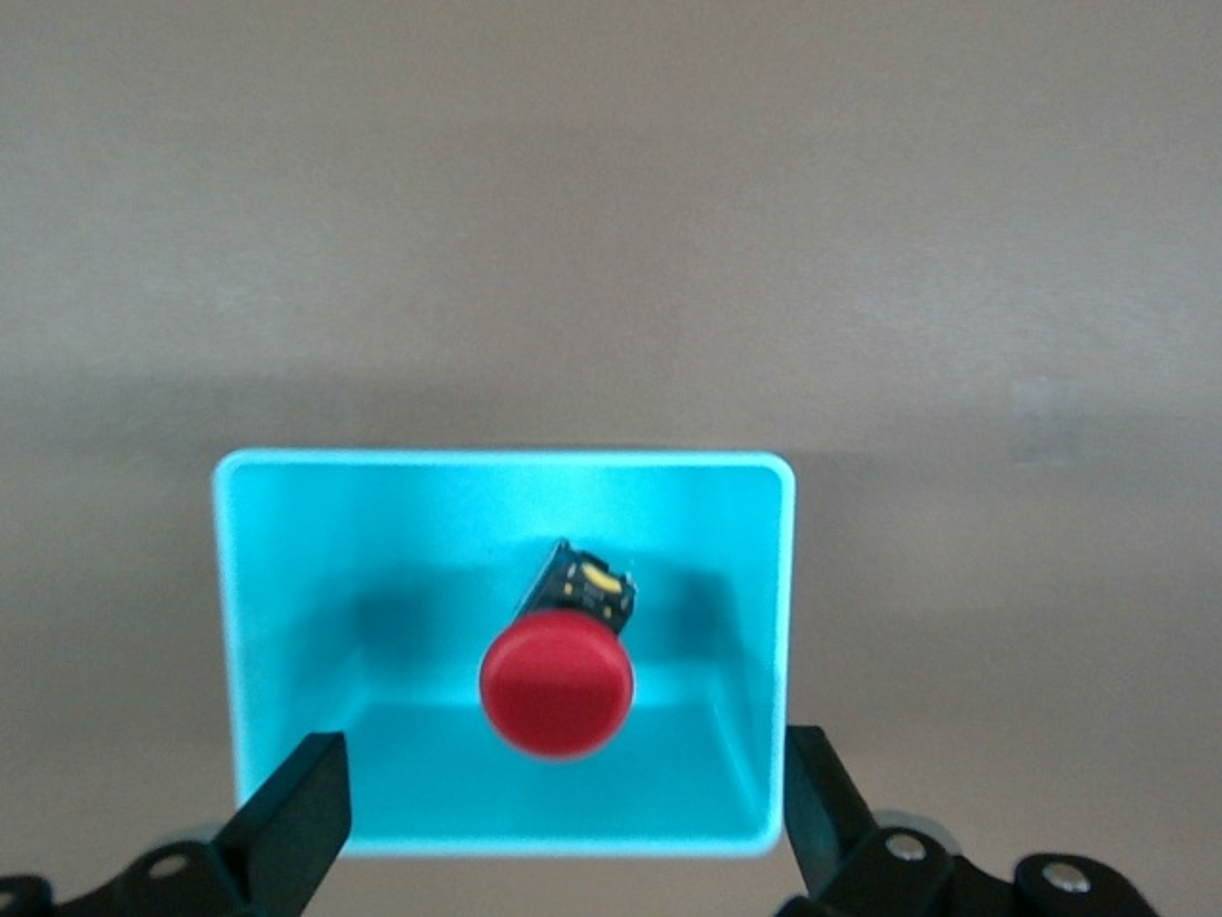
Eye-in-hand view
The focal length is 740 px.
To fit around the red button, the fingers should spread 0.038 m.
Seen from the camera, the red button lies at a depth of 0.185 m.
